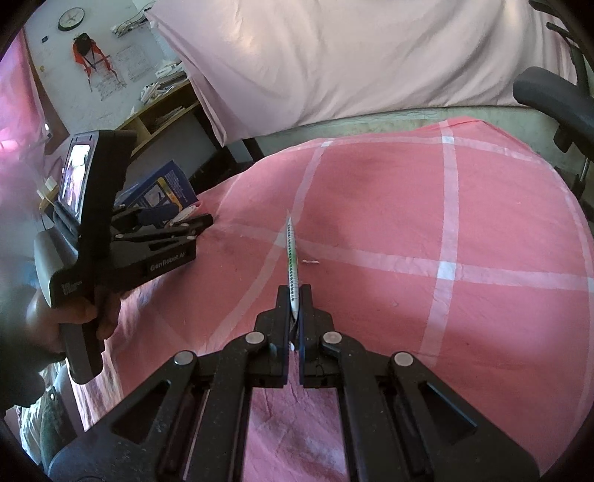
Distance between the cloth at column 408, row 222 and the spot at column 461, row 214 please 32 mm.
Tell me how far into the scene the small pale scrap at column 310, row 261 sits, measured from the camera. 130 mm.
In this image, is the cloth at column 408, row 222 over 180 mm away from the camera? No.
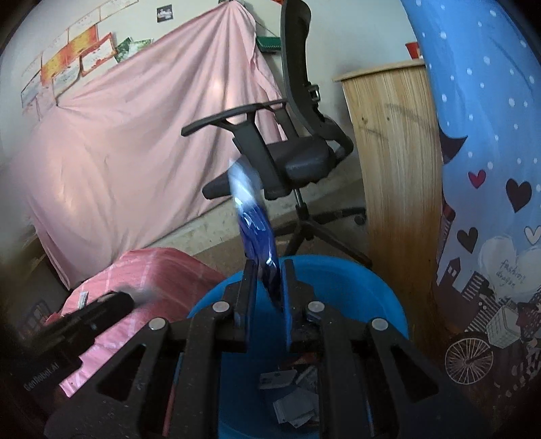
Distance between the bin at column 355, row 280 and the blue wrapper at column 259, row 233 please 177 mm.
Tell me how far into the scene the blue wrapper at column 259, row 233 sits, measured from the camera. 127 mm.
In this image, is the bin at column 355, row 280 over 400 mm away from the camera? No.
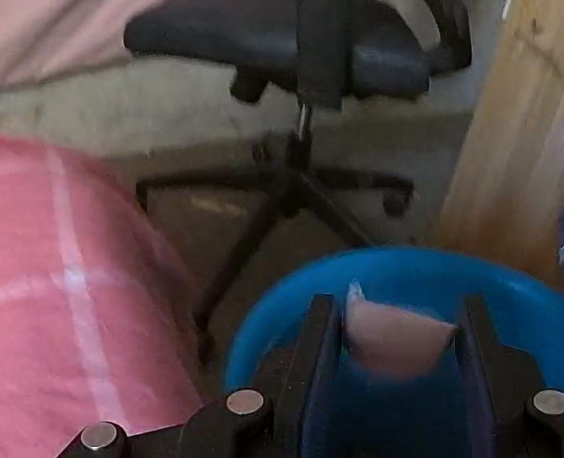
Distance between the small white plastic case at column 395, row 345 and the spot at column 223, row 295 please 733 mm.
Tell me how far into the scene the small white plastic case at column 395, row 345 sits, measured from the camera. 116 mm.
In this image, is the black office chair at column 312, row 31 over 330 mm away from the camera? Yes.
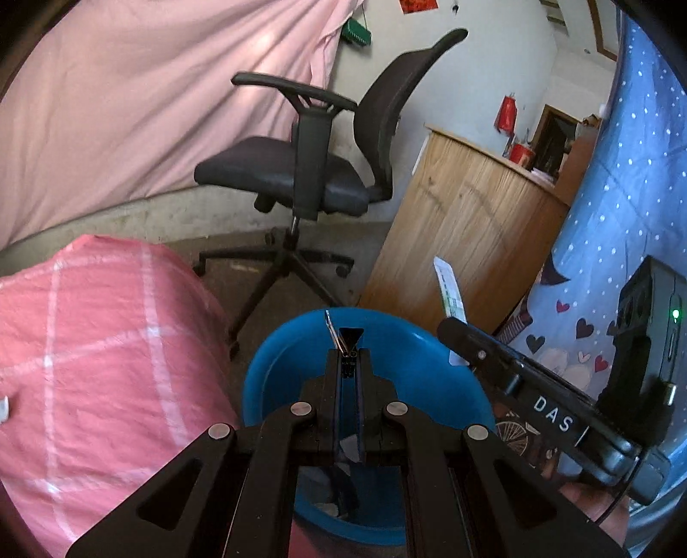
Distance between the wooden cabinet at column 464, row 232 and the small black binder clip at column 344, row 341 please 532 mm.
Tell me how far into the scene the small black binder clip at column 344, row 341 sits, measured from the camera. 123 mm.
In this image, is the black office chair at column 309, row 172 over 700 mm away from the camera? No.
